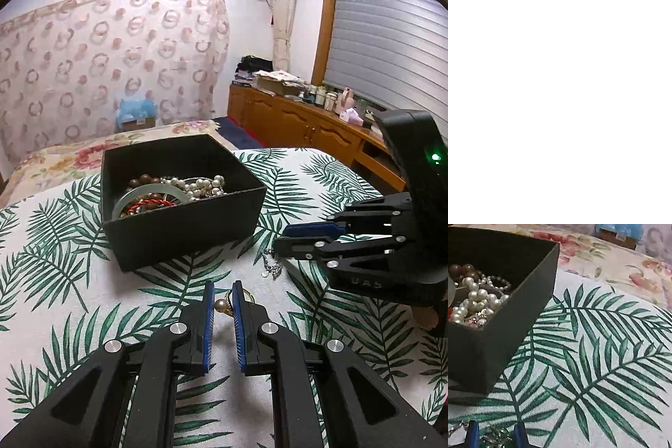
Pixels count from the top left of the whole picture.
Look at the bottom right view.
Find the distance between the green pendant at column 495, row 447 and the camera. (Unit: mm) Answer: roughly 114 mm
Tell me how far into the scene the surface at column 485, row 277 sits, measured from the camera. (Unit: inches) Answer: roughly 8.7 in
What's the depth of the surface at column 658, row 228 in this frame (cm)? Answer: roughly 168.9 cm
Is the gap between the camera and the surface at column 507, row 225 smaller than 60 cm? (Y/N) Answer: N
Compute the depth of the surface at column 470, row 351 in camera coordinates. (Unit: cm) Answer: roughly 10.8 cm
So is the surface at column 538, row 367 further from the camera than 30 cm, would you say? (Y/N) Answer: N
